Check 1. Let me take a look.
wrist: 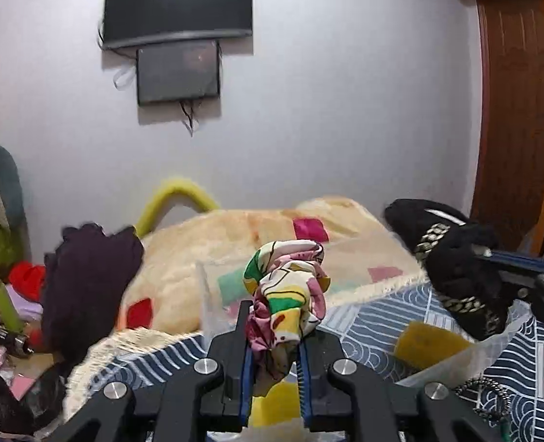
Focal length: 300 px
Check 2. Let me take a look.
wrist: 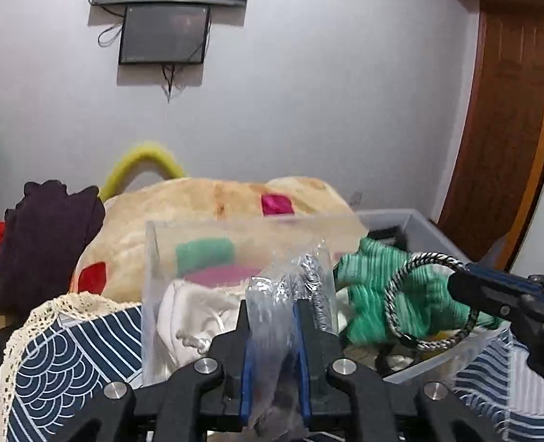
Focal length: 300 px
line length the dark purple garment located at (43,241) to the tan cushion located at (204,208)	385 millimetres
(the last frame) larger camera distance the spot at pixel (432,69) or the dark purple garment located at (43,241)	The spot at pixel (432,69)
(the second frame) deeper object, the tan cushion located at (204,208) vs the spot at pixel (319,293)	The tan cushion located at (204,208)
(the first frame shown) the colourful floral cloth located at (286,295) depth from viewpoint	99 millimetres
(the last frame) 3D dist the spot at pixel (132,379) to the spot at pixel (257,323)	144 millimetres
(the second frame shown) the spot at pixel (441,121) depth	1882 millimetres
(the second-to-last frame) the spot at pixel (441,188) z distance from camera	1990 millimetres
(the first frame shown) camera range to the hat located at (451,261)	117 millimetres
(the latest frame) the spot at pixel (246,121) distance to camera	1468 millimetres
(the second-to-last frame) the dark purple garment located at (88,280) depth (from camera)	580 millimetres
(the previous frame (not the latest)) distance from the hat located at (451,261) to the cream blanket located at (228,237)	632 millimetres
